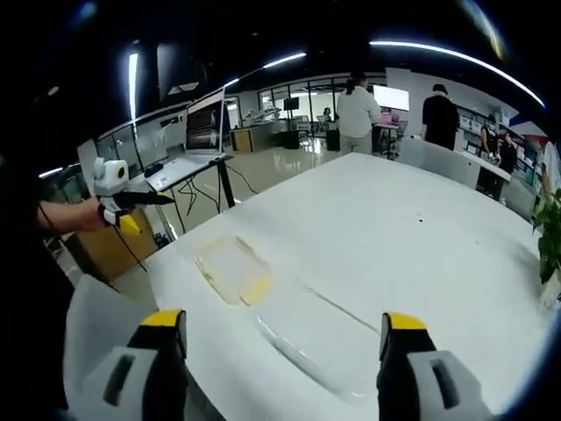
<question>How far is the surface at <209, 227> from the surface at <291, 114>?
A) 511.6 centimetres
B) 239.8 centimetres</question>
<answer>A)</answer>
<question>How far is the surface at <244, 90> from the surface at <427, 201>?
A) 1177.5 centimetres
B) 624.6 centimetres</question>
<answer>B)</answer>
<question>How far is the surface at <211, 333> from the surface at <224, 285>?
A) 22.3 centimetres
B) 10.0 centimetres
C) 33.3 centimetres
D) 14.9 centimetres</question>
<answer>B)</answer>
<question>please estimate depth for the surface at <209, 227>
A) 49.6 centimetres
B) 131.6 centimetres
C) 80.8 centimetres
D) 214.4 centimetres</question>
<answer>A)</answer>
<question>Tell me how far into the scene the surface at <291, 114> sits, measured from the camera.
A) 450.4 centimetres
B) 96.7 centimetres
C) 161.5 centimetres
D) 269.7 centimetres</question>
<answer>A)</answer>
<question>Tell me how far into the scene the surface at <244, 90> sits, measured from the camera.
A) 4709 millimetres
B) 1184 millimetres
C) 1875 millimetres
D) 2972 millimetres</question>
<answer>A)</answer>
